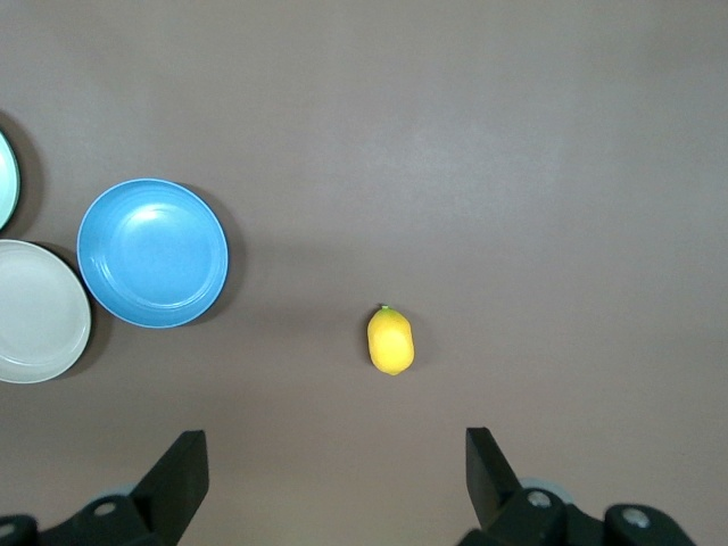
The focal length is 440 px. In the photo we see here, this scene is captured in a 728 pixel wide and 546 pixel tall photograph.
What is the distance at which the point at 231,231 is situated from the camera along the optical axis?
59.1cm

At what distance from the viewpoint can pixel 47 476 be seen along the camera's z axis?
64.7cm

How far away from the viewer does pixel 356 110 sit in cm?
56.7

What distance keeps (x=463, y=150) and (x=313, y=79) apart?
0.703ft

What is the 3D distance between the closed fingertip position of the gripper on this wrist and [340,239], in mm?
443

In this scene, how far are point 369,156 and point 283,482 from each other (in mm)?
486

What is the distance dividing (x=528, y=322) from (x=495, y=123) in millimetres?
272

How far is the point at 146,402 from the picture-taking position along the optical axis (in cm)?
62.9

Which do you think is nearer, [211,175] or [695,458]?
[211,175]

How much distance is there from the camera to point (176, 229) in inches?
22.88

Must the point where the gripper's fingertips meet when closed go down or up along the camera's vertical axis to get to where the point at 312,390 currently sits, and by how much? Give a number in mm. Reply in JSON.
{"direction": "down", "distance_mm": 105}

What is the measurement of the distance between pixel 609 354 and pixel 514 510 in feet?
1.98

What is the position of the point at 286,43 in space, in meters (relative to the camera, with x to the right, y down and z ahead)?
(-0.102, -0.293, 0.555)

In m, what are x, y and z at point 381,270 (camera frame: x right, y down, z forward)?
(0.020, -0.006, 0.599)

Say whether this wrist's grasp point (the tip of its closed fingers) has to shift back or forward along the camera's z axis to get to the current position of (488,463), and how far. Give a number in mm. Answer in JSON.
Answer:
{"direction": "back", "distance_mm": 40}

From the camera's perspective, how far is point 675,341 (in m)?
0.61

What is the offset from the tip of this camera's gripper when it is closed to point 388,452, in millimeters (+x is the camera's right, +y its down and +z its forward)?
(42, 199, 477)

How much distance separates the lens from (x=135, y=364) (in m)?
0.62

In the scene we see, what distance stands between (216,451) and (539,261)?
1.753 feet

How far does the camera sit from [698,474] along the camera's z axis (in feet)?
2.12

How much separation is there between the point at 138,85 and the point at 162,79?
33 mm

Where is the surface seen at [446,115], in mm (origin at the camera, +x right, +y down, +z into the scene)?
(103, -206, 568)

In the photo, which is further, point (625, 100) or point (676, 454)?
point (676, 454)

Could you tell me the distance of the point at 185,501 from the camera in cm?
13.1
